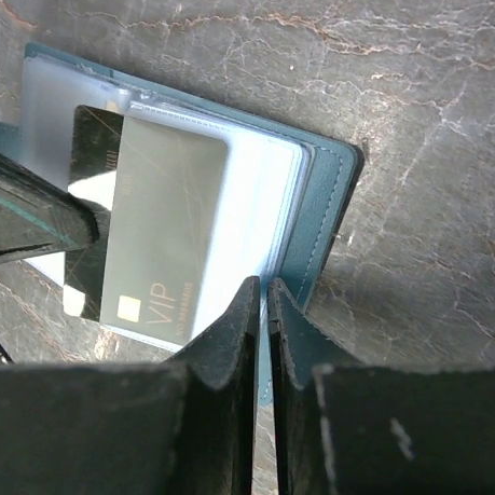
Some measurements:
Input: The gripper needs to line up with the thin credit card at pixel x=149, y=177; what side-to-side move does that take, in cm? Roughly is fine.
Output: 4 centimeters to the left
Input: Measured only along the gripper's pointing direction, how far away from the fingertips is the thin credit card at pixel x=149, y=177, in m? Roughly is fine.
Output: Around 0.03 meters
